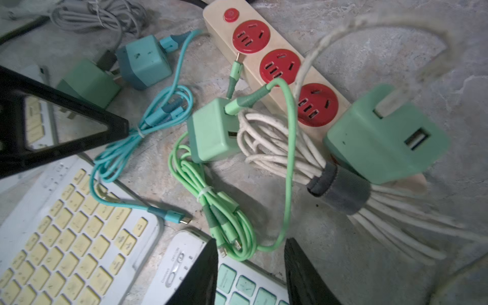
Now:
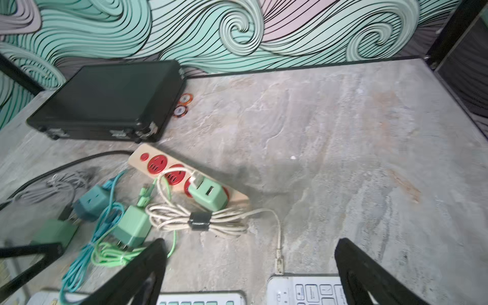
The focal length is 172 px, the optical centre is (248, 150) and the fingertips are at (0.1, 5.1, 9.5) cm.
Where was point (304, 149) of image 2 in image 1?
out of view
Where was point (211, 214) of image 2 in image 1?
[368, 187]
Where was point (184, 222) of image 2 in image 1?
[306, 173]
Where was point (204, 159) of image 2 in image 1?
[325, 65]
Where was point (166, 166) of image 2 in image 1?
[266, 46]
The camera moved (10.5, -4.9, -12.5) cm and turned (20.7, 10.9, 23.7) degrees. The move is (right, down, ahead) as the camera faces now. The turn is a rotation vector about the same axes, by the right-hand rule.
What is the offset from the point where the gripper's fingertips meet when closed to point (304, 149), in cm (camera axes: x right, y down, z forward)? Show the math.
Match in image 1: out of view, so can't triangulate
Depth: about 32.7 cm
Right of the camera = (x - centre x) * depth / focal length = (304 - 248) * 32.7 / 172 = 10.6 cm
Down from the camera = (y - centre y) * depth / focal length = (149 - 150) * 32.7 / 172 = -0.2 cm
From the fingertips = (right, down, depth) - fingertips = (10.6, -0.2, 32.7) - (0.1, 5.1, 9.5) = (10.5, -5.3, 23.2) cm
Would the fingertips close on that exact spot? no
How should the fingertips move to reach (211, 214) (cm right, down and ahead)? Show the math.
Match in image 1: (368, 187)
Lens distortion: small
Without the rotation = (368, 187) rotated by (-20.7, -10.9, -23.7) degrees = (350, 202)
Shift in x = 350 - 211 = 139 px
Pixels from centre = 350 - 248 = 102 px
Depth = (focal length * move right - pixels from centre * move ahead) / shift = (172 * 10.5 - 102 * (-12.5)) / 139 = (1806 - (-1275)) / 139 = 3081 / 139 = 22.2 cm
Right of the camera: about -4.8 cm
Down from the camera: about 7.7 cm
From the fingertips = (right, down, depth) - fingertips = (-4.8, 7.7, 22.2) - (0.1, 5.1, 9.5) = (-4.9, 2.6, 12.7) cm
Would the fingertips close on that exact spot? no
